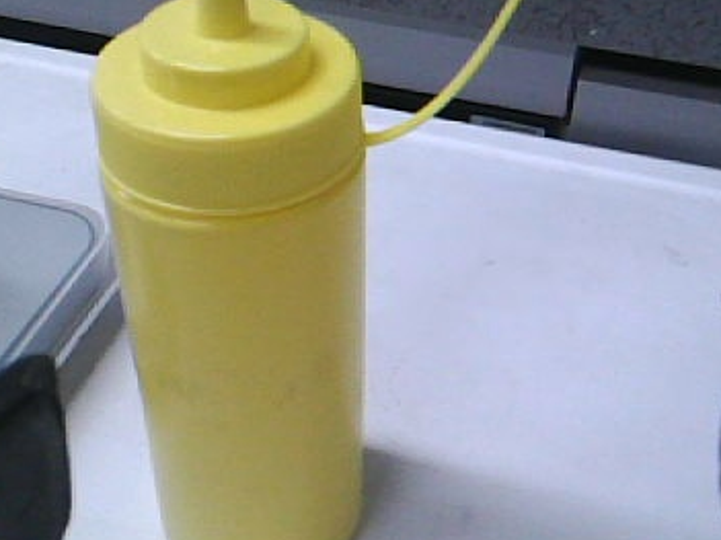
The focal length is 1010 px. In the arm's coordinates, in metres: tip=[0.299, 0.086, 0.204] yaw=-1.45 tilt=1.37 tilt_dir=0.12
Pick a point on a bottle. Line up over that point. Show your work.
Bottle: at (229, 97)
Where the gripper would land: below the image
Gap right in the image ≈ -0.039 m
Gap up in the image ≈ 0.107 m
Image right, in the arm's axes = (cos(yaw), sin(yaw)) = (cos(-1.45), sin(-1.45)) = (0.121, -0.993)
Image up, in the arm's axes = (-sin(yaw), cos(yaw)) = (0.993, 0.121)
Move = gap right * image right + gap up * image up = -0.039 * (0.121, -0.993) + 0.107 * (0.993, 0.121) = (0.102, 0.052) m
New position = tip + move = (0.299, 0.086) + (0.102, 0.052) = (0.401, 0.138) m
Length of the move = sqrt(0.102^2 + 0.052^2) = 0.114 m
Already lined up (within 0.02 m)? 0.114 >= 0.02, so no
